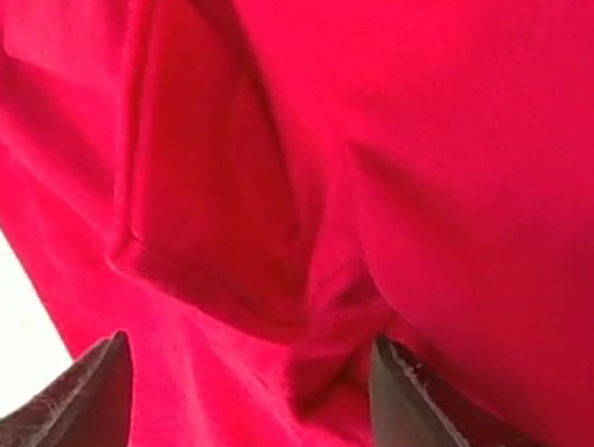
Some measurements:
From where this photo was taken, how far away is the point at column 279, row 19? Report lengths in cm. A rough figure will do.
16 cm.
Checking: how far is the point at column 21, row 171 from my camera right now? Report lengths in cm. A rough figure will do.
28 cm.
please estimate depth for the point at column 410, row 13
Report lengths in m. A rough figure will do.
0.14 m.
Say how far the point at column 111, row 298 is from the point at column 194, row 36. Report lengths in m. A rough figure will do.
0.10 m.
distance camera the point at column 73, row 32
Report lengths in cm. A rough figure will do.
22 cm.
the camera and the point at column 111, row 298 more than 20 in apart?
No.
